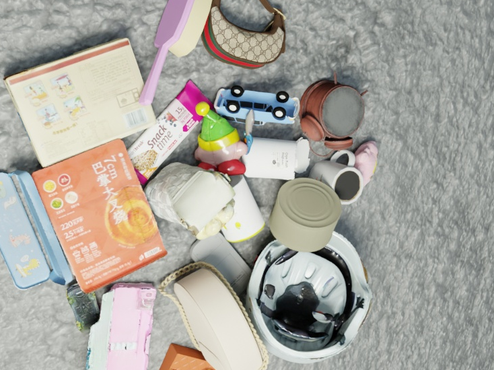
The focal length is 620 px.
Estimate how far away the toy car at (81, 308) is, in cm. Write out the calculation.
Opposite edges: (74, 280), (90, 326)
True span ~ 8.9 cm
Apparent span = sqrt((90 - 74)**2 + (326 - 280)**2) = 49 px
Distance from the camera = focal length * true span / apparent span = 620 * 8.9 / 49 = 112.6 cm
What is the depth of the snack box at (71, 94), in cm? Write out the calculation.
Opposite edges: (22, 123), (143, 78)
True span ~ 21.3 cm
Apparent span = sqrt((143 - 22)**2 + (123 - 78)**2) = 129 px
Distance from the camera = focal length * true span / apparent span = 620 * 21.3 / 129 = 102.4 cm
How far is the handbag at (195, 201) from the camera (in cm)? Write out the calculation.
Opposite edges: (154, 176), (230, 218)
True span ~ 15.2 cm
Apparent span = sqrt((230 - 154)**2 + (218 - 176)**2) = 87 px
Distance from the camera = focal length * true span / apparent span = 620 * 15.2 / 87 = 108.3 cm
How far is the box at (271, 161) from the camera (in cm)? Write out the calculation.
Opposite edges: (242, 158), (309, 158)
True span ~ 13.1 cm
Apparent span = 309 - 242 = 67 px
Distance from the camera = focal length * true span / apparent span = 620 * 13.1 / 67 = 121.2 cm
